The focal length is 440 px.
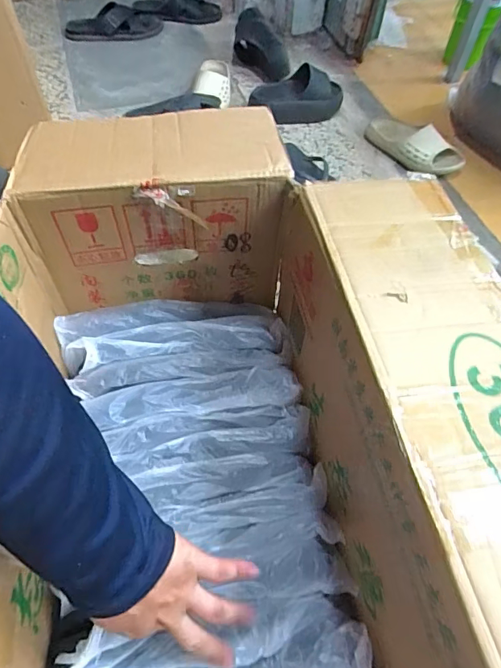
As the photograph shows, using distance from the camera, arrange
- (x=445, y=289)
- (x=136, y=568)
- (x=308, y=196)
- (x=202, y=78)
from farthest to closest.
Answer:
1. (x=202, y=78)
2. (x=308, y=196)
3. (x=445, y=289)
4. (x=136, y=568)

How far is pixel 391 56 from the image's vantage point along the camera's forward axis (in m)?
1.266

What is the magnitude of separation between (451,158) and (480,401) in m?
0.792

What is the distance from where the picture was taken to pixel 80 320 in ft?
1.836

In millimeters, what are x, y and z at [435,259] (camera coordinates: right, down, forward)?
(174, -70, 410)

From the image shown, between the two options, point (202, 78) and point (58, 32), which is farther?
point (58, 32)

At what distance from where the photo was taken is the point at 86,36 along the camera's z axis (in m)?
1.207

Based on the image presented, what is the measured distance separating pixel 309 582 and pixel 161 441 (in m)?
0.216

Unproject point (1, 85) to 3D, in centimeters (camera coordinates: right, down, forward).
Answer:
(-45.2, -45.3, 79.6)

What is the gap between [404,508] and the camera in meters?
0.309

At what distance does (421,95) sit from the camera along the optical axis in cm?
116.8

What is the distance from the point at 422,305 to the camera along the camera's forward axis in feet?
1.228

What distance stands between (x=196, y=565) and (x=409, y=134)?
0.960 m

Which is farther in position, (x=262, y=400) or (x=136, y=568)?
(x=262, y=400)

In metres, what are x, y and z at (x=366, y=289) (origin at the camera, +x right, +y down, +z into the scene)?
(0.100, -0.038, 0.377)

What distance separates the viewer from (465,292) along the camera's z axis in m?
0.389

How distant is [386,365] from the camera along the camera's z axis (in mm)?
337

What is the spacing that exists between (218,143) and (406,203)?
22.1cm

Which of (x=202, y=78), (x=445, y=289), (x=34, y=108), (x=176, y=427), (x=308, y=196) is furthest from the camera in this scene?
(x=202, y=78)

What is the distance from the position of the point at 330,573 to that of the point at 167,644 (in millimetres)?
173

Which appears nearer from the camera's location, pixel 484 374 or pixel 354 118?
pixel 484 374

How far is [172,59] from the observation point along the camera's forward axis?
1188 mm

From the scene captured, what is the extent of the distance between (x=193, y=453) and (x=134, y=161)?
1.093ft
